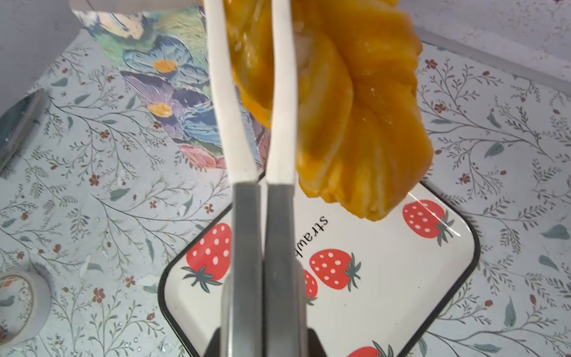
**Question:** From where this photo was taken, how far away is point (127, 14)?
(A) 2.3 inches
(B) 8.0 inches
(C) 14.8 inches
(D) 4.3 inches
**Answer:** B

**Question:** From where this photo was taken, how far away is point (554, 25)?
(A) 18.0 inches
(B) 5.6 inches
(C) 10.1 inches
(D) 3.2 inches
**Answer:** A

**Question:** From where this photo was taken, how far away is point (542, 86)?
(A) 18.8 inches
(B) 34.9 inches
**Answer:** A

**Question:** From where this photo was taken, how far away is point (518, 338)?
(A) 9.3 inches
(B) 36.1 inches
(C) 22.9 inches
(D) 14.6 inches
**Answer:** D

